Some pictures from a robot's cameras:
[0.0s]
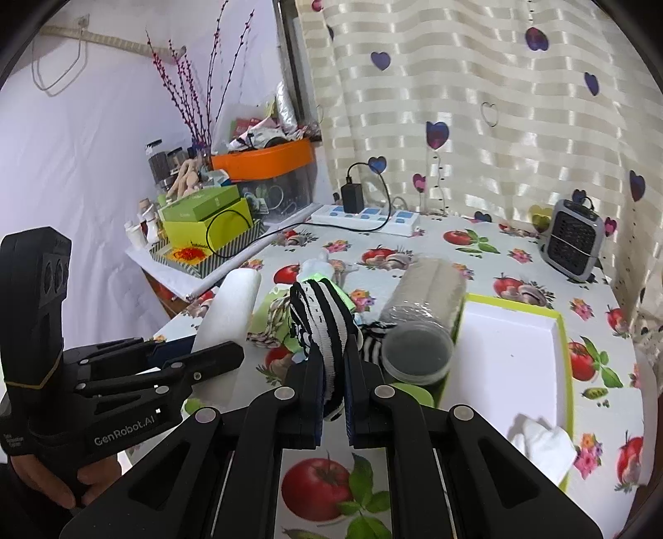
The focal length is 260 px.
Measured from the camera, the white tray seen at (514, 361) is 235 millimetres away.
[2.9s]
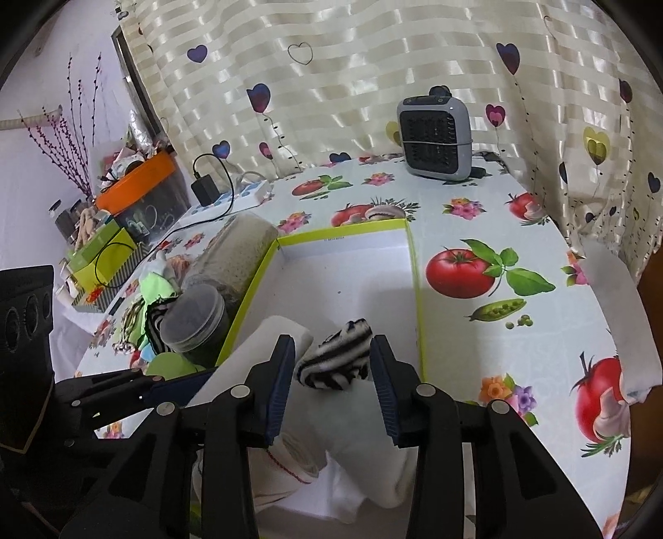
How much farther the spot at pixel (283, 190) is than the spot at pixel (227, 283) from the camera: 282 millimetres.
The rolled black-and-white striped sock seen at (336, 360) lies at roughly 134 millimetres from the camera.
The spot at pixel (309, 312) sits 236 millimetres from the camera.
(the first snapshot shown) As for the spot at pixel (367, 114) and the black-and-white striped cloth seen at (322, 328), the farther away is the spot at pixel (367, 114).
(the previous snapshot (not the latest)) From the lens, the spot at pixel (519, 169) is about 395 millimetres away.
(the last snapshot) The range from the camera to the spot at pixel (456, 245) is 246 millimetres.
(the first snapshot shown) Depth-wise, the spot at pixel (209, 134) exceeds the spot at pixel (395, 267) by 286 millimetres.
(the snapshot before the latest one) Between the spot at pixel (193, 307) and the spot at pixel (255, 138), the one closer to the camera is the spot at pixel (193, 307).
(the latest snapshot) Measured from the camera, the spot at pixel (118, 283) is 470 millimetres away.
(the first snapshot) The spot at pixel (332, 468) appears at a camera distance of 190 millimetres.
